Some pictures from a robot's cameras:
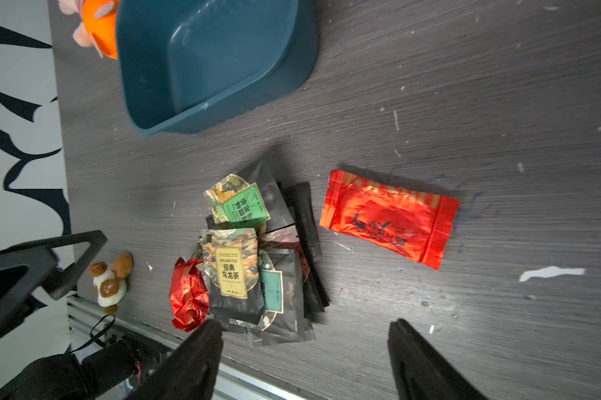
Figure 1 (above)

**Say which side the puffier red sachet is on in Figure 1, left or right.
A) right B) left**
A

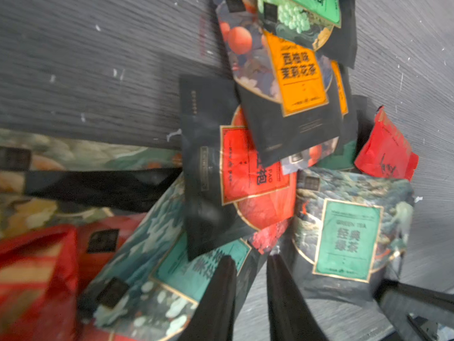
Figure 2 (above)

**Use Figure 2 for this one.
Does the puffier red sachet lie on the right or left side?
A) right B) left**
A

